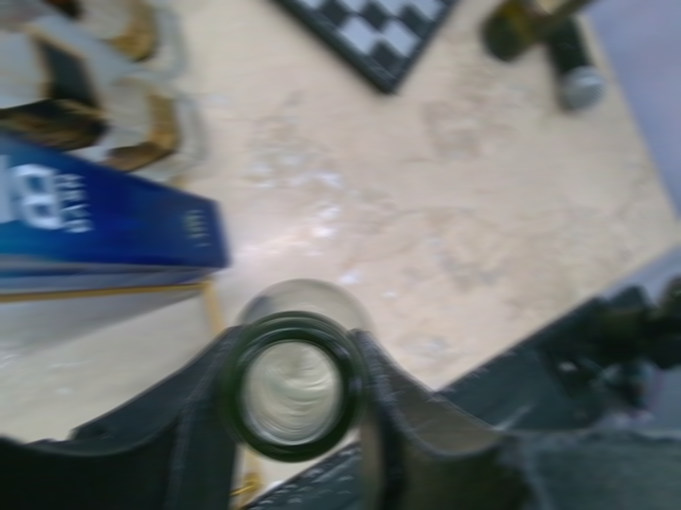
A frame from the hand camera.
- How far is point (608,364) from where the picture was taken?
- ~54.6 cm
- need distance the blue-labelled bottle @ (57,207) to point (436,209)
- ~38.9 cm
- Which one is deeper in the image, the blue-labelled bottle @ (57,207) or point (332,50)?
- Point (332,50)
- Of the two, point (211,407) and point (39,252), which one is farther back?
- Point (39,252)
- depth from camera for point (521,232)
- ~56.0 cm
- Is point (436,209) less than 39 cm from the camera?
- No
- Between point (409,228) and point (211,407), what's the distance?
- ~41.8 cm
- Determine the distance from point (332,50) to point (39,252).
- ~39.3 cm
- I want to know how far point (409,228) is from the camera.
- ~49.3 cm
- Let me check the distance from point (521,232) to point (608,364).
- ~18.5 cm
